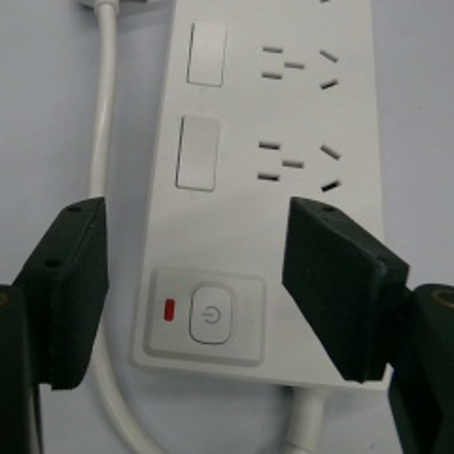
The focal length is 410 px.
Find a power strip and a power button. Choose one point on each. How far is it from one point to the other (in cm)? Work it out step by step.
Power strip: at (269, 129), depth ~ 15.5 cm
Power button: at (210, 316), depth ~ 13.1 cm
Difference across the image ~ 7.0 cm
Depth difference = 15.5 - 13.1 = 2.4 cm
Distance = sqrt(difference across the image**2 + depth difference**2) = sqrt(7.0**2 + 2.4**2) = 7.4 cm
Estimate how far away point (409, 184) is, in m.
0.179
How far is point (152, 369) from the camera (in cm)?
13.1
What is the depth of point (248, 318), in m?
0.133
